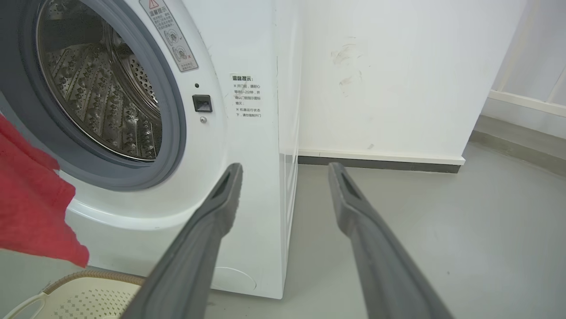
Check the photo: how much farther is the point at (410, 101) than the point at (75, 97) in inches?
Answer: 11.1 inches
I need to know which is nearer the camera, the point at (115, 80) or the point at (341, 79).
Answer: The point at (115, 80)
What is the depth value of the dark skirting in inches?
Answer: 37.9 inches
